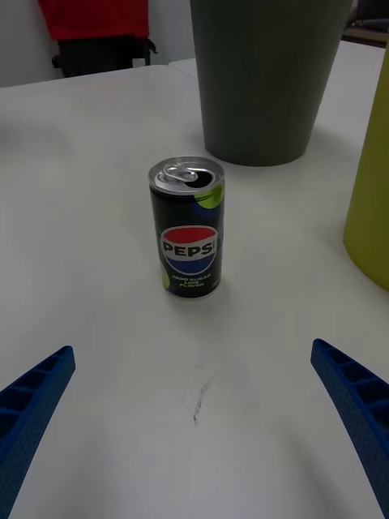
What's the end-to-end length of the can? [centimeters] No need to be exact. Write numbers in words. eleven centimetres
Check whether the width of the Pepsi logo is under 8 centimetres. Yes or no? yes
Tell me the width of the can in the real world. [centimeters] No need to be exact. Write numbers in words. five centimetres
